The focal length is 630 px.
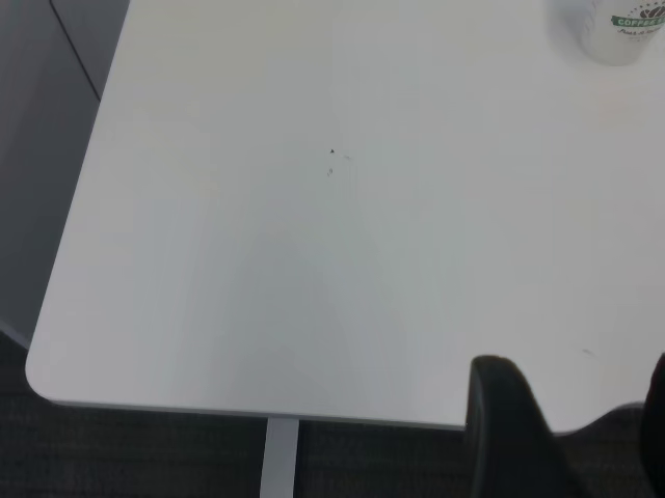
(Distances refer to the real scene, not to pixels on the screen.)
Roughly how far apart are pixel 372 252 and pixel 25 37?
65.3 centimetres

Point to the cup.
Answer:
(621, 29)

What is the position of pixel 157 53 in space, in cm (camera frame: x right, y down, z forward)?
(-17.4, -19.5, 61.5)

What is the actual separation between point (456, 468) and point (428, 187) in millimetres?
786

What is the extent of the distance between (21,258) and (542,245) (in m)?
0.715

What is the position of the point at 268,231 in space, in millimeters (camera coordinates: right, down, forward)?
(-59, -21, 528)

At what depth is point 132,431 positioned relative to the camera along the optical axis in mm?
1210

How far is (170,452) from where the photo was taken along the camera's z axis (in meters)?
1.191

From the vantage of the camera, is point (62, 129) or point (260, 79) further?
point (62, 129)

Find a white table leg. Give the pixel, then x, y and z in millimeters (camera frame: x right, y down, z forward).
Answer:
[278,458], at (-110, 367, 1162)

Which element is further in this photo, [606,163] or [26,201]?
[26,201]

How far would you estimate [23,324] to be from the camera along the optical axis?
2.972 ft

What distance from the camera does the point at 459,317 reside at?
0.491 m

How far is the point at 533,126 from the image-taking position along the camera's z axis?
57.1cm

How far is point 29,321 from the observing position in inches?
36.26

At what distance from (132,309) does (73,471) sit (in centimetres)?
83.6

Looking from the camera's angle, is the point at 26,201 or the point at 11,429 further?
the point at 11,429

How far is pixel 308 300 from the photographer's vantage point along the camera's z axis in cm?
50.0

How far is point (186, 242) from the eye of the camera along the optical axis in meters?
0.524
